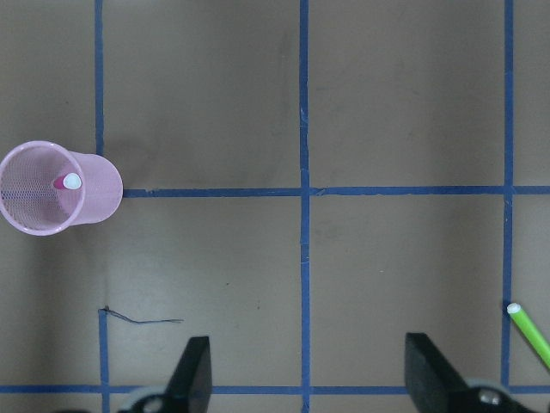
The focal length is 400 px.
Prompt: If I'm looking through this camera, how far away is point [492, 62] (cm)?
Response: Estimated at 46.7cm.

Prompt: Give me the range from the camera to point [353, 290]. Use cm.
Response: 48.1cm, roughly.

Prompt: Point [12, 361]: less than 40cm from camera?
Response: no

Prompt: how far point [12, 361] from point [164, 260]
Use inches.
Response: Roughly 9.1in.

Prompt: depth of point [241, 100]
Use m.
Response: Looks like 0.476m.

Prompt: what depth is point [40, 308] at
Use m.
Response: It's about 0.491m away.

